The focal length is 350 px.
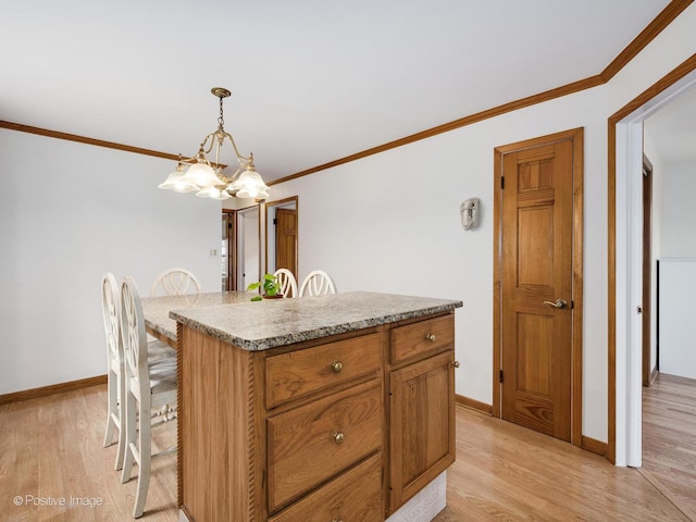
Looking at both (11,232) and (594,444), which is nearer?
(594,444)

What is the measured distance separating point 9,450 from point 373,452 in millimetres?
2454

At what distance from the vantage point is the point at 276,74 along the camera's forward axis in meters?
2.17

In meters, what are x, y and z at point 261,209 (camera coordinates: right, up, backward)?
(-1.28, 0.77, -5.25)

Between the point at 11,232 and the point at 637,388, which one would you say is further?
the point at 11,232

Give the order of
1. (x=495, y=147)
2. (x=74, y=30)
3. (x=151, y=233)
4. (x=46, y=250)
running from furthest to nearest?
(x=151, y=233), (x=46, y=250), (x=495, y=147), (x=74, y=30)

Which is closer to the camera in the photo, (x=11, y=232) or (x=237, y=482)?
(x=237, y=482)

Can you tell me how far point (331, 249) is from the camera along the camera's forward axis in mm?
4191

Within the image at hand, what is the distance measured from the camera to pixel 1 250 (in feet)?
9.66

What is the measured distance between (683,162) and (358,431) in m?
4.69

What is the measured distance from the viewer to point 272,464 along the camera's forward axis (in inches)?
39.4

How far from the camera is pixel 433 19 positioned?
65.4 inches

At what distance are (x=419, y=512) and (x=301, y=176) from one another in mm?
3840

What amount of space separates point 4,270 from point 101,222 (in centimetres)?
81

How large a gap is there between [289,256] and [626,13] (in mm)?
4416

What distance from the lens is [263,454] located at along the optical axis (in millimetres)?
982

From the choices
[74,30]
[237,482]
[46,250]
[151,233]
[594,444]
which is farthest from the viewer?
[151,233]

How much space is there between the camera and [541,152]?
243 centimetres

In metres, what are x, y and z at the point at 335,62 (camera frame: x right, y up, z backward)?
(-0.07, 1.15, -2.04)

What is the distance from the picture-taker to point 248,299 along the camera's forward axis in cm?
267

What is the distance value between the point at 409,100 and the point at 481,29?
0.82 meters

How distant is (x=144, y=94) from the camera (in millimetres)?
2414

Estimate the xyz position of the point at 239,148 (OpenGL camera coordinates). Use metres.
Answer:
(-1.10, 1.14, -3.58)
